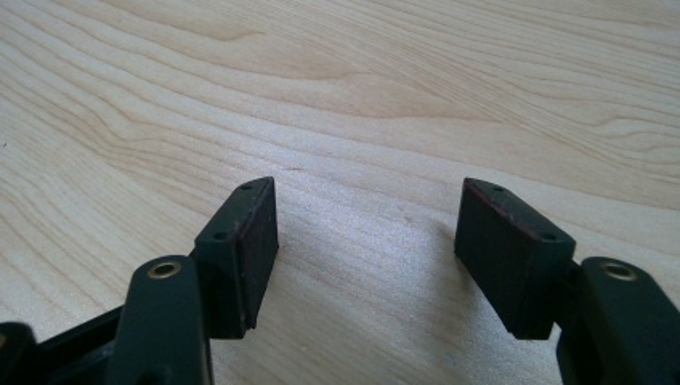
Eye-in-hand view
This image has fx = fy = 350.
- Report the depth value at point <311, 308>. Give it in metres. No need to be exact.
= 0.11
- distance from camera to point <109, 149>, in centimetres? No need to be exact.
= 13
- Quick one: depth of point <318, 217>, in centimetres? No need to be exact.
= 12
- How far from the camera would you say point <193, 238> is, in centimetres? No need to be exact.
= 12
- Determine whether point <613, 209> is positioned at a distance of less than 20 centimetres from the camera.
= Yes
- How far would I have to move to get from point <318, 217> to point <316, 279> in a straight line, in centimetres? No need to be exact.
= 2
